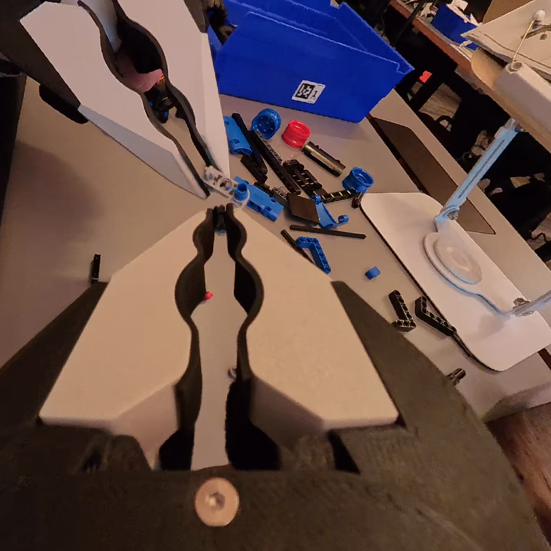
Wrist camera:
Assess if the spot at (394, 130) is at a larger distance from the camera than the bin at pixel (295, 54). Yes or no?
yes
Depth to the spot at (474, 94), please. Tell me briefly.
Depth: 2.059 m.
Guess how far the spot at (268, 163) is from the lens. Tell me briefly.
0.408 m.
Which of the spot at (260, 102) and the spot at (160, 353) is at the greater distance from the camera? Answer in a sentence.
I'd go with the spot at (260, 102).
Tell me how far into the scene the spot at (533, 40) sits, measured from the camera. Tell me briefly.
Roughly 0.379 m.
What's the depth of the spot at (57, 77) in this frame? Tell me briefly.
Depth: 0.132 m.
Distance from the bin at pixel (295, 54) to the spot at (533, 40)? Answer in a sentence.
I'd say 0.232 m.
